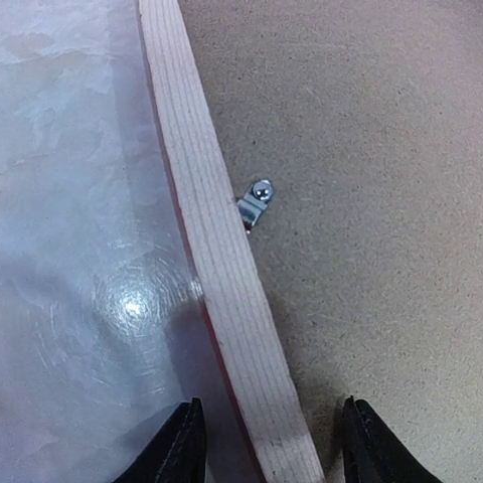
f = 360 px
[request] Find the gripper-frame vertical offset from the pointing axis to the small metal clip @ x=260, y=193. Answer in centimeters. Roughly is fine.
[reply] 5 up
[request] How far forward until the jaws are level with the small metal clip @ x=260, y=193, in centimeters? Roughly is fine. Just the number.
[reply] 5
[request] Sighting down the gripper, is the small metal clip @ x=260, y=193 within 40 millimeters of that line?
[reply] Nope
